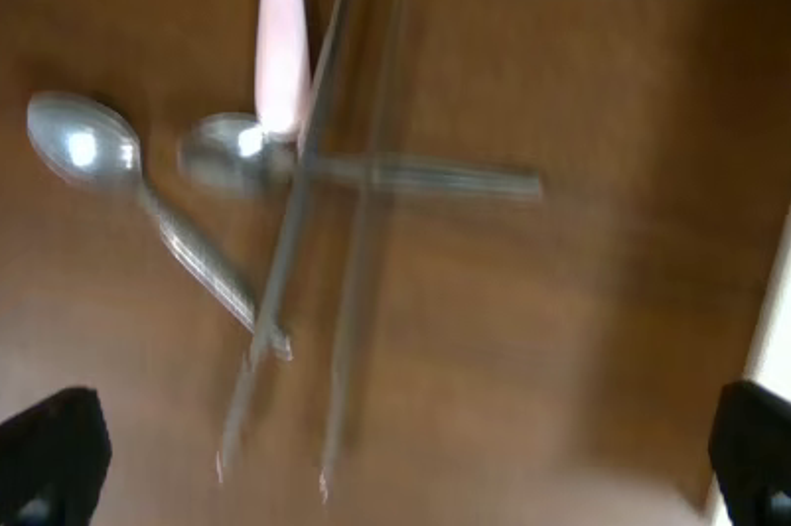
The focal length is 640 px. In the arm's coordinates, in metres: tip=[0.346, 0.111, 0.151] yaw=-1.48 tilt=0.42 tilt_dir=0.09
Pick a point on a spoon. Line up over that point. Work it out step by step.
Spoon: at (85, 142)
Where the gripper would land: (411, 262)
Offset right in the picture ≈ -0.120 m
Offset up in the picture ≈ 0.046 m
Picture right, in the arm's axes = (cos(yaw), sin(yaw)) = (cos(-1.48), sin(-1.48)) = (0.091, -0.996)
Picture up, in the arm's axes = (-sin(yaw), cos(yaw)) = (0.996, 0.091)
Move = offset right × picture right + offset up × picture up = -0.120 × (0.091, -0.996) + 0.046 × (0.996, 0.091) = (0.035, 0.124) m
Target = tip + move = (0.346, 0.111) + (0.035, 0.124) = (0.381, 0.235) m
Length of the move = √(0.035² + 0.124²) = 0.129 m
Lined up before the move (within 0.02 m)? 0.129 ≥ 0.02, so no
